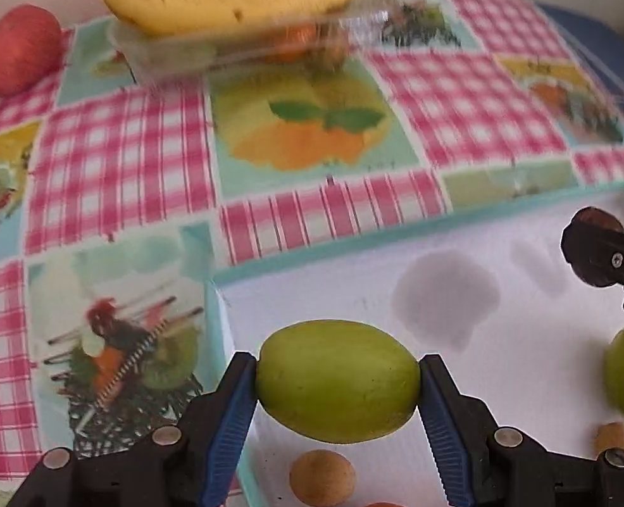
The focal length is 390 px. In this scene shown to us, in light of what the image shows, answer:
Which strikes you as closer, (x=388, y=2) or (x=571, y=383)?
(x=571, y=383)

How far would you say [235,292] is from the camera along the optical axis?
0.18 meters

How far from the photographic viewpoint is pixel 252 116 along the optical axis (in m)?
0.23

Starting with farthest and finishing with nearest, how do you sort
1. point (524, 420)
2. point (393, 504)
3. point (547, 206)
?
1. point (547, 206)
2. point (524, 420)
3. point (393, 504)

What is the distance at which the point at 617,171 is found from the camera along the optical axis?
23.7 cm

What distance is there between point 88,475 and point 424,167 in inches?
8.57

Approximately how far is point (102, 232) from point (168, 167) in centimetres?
5.3

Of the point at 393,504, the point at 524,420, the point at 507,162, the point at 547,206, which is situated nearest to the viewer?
the point at 393,504

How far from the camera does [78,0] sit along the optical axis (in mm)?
265

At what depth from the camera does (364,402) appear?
101 mm

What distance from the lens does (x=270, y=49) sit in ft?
0.72

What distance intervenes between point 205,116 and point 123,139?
5.6 centimetres

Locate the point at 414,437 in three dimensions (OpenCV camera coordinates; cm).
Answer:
(4.8, 8.7, 16.4)

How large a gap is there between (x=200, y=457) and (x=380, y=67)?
27.6 centimetres

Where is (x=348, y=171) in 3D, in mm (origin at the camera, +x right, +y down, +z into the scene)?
(20, -46, 215)

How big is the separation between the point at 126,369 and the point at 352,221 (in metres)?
0.14

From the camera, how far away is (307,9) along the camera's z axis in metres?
0.21

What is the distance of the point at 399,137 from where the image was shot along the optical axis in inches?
9.00

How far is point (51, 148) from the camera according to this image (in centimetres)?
21.8

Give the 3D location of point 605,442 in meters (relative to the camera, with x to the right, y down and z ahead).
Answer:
(0.162, 0.105, 0.151)

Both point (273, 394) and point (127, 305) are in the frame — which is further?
point (127, 305)

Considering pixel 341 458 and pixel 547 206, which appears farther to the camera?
pixel 547 206

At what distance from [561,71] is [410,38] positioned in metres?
0.16
